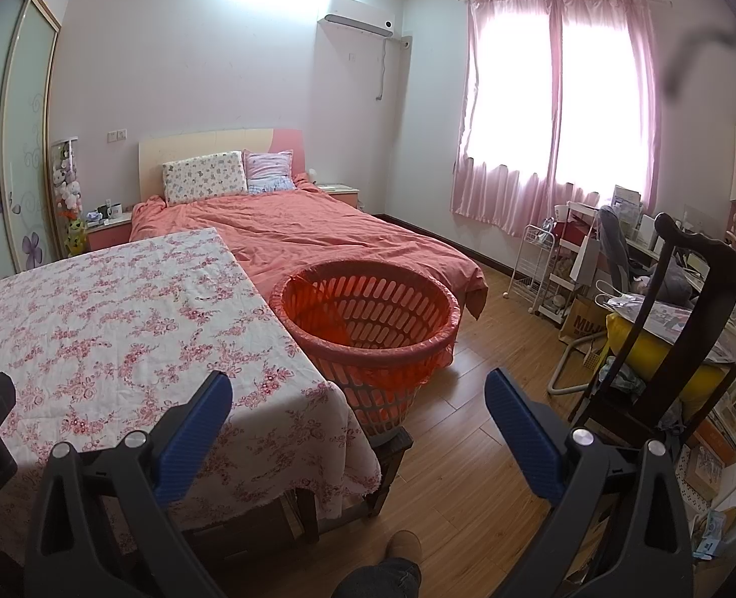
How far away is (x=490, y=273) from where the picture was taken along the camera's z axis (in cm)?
248.9

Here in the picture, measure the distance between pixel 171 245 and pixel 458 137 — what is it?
105.40 inches

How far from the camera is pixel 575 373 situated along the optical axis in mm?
1382

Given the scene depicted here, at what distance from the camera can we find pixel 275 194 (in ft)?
7.18

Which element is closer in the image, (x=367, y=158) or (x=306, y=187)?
(x=306, y=187)

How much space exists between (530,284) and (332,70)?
267.4 centimetres

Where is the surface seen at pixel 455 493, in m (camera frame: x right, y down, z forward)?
(0.293, 0.643, 0.849)

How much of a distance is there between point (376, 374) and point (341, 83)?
3121 mm

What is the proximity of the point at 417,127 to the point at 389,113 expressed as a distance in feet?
1.38

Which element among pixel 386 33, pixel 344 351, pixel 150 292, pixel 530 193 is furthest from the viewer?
pixel 386 33

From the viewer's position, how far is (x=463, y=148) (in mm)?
2456

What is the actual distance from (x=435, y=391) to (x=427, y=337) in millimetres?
836

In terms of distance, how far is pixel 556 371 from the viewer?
137.6cm

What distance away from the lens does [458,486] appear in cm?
87.3

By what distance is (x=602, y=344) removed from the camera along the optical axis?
1.42 metres

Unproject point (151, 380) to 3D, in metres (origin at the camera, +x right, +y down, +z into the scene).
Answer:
(-0.213, 0.083, 0.243)

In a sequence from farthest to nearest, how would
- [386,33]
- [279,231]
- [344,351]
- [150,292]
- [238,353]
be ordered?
1. [386,33]
2. [279,231]
3. [150,292]
4. [344,351]
5. [238,353]

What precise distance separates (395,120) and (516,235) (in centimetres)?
189.1

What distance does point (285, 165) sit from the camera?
2.44 metres

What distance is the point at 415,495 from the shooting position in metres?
0.84

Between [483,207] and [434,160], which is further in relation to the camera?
[434,160]

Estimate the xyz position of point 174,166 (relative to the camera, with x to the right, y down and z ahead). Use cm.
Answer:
(-146.2, -99.6, 185.2)

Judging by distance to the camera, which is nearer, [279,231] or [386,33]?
[279,231]
